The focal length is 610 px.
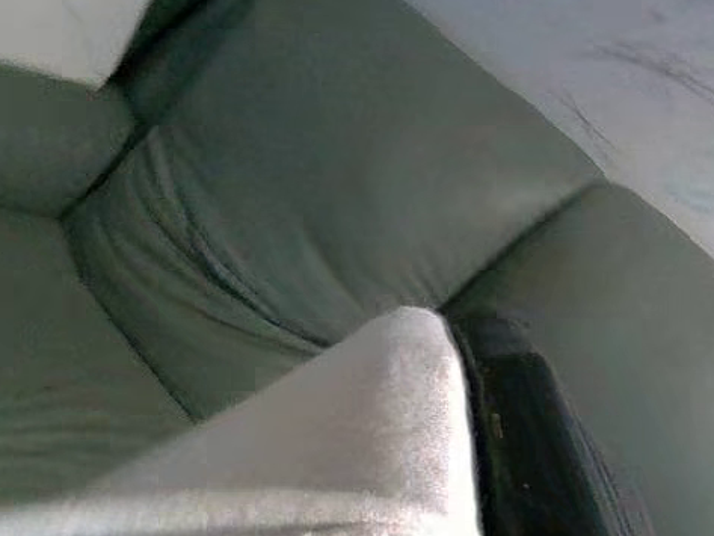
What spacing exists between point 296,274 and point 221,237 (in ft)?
0.363

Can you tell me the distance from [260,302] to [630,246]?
17.60 inches

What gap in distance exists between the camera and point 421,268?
736 millimetres

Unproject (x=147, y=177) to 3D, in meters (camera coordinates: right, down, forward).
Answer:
(-0.279, -0.121, 0.840)

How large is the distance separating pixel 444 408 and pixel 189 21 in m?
1.007

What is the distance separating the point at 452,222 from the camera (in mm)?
723

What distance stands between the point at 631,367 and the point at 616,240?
0.490ft

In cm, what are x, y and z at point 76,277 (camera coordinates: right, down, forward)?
(-37.2, 1.3, 83.5)

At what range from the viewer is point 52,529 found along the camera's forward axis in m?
0.076

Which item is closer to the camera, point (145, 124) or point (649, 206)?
point (649, 206)

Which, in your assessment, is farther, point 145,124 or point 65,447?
point 145,124

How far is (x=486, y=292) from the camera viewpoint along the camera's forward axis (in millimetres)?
722

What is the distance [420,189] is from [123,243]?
399 mm

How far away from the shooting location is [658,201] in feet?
2.666

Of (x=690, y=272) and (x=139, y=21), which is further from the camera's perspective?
(x=139, y=21)

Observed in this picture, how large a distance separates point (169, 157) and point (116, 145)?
0.139 metres

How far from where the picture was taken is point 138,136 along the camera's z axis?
2.992ft

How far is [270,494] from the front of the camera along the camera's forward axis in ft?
0.251

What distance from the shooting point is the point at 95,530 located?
7.5 cm

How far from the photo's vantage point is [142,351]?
786mm

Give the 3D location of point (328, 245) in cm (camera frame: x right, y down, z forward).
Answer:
(-3.4, -2.7, 74.7)
